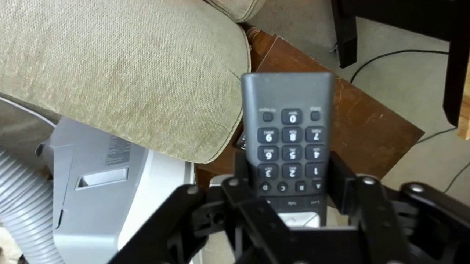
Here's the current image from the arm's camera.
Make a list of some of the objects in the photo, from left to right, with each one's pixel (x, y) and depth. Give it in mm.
- gray exhaust hose: [26, 196], 570 mm
- beige sofa: [163, 76], 450 mm
- brown wooden side table: [371, 138], 842 mm
- black wooden furniture: [448, 20], 638 mm

